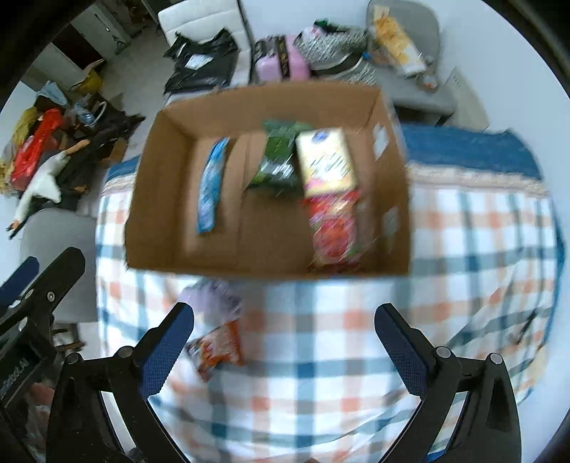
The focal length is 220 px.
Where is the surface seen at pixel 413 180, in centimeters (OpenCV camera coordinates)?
(21.3, -10.0, 30.2)

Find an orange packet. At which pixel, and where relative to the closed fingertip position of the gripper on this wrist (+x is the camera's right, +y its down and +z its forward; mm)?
[219,347], offset (-90, 112, 144)

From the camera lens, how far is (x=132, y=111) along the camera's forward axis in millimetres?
1408

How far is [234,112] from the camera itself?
11.54 inches

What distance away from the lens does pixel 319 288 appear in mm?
296

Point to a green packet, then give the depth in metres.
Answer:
(278, 160), 0.287 metres

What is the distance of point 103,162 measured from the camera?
1248 millimetres

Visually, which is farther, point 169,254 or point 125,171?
point 125,171

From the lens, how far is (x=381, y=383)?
0.861ft

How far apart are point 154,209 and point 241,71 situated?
2.824ft

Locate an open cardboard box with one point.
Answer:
[249,107]

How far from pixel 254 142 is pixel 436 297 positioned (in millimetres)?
388

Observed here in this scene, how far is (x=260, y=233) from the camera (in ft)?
1.045

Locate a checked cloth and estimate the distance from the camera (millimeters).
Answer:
(321,338), 285 millimeters

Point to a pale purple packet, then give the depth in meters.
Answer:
(214, 297), 0.304 meters

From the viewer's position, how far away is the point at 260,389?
28.1cm

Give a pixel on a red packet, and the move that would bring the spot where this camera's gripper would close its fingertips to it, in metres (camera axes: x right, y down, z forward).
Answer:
(333, 228), offset (0.063, -0.053, 0.145)

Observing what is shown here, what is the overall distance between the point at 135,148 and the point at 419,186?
180.6 cm

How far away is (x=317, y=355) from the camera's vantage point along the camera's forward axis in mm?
282

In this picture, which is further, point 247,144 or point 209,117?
point 247,144

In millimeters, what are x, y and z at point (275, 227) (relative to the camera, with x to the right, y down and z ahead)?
(-11, -21, 318)

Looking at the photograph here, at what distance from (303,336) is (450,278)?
248 millimetres

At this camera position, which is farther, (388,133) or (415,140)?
(415,140)
